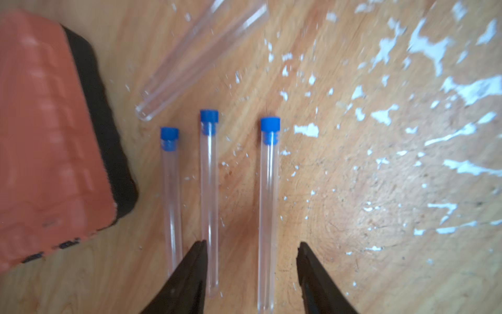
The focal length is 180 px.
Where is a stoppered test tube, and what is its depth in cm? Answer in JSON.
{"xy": [208, 115], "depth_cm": 15.0}
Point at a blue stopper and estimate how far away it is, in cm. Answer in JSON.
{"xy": [170, 133], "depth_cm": 16.1}
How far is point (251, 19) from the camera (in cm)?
15.0
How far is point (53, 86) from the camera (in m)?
0.141
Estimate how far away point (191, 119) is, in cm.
16.8
